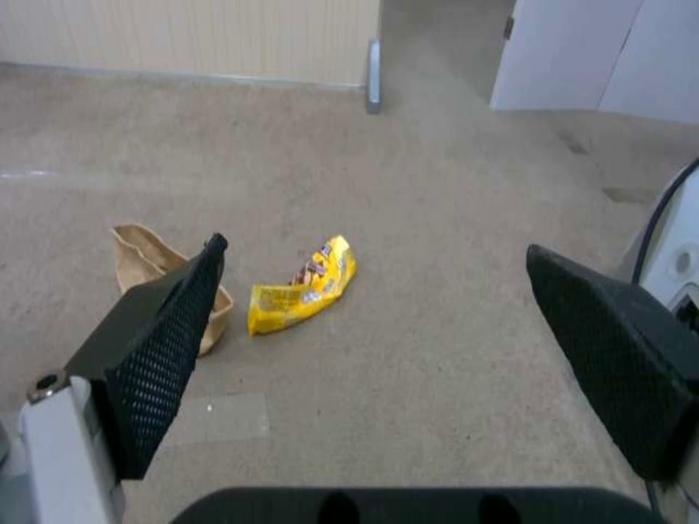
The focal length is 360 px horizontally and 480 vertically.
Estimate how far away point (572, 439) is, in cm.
46.1
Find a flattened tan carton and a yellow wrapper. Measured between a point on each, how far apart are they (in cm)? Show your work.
Flattened tan carton: at (145, 257), depth ≈ 50.4 cm
Yellow wrapper: at (303, 286), depth ≈ 53.5 cm
Offset across the image ≈ 22.1 cm
Depth offset = 53.5 − 50.4 = 3.1 cm
Distance = √(offset across the image² + depth offset²) = √(22.1² + 3.1²) = 22.3 cm
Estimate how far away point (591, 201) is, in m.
0.837
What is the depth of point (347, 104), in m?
1.028
